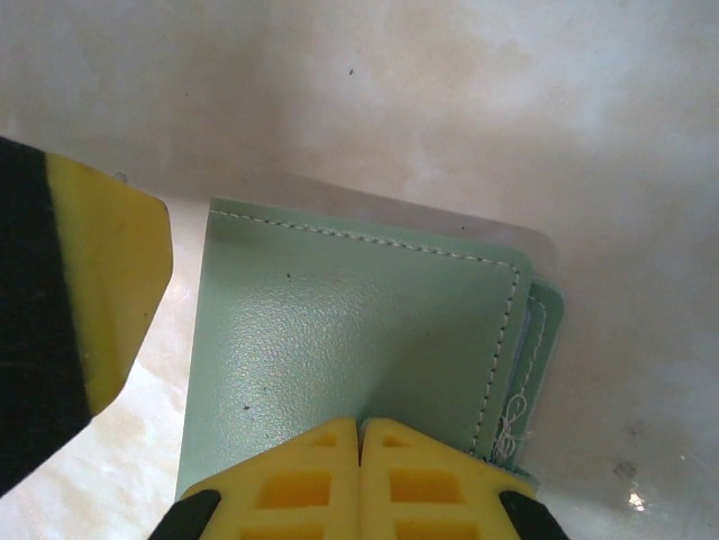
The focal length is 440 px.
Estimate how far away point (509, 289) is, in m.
0.085
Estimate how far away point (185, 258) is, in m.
0.120
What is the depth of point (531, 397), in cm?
9.2
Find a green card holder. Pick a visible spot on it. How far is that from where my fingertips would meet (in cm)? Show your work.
Where the fingertips would meet: pixel (362, 442), depth ~ 9.3 cm
Green card holder: pixel (330, 317), depth ~ 9.5 cm
Forward = object depth - fingertip depth = 9.5 - 9.3 = 0.2 cm
Right of the fingertips ~ -0.7 cm
Down from the fingertips ~ -2.6 cm
Distance = sqrt(forward**2 + right**2 + down**2) = sqrt(0.2**2 + (-0.7)**2 + (-2.6)**2) = 2.7 cm
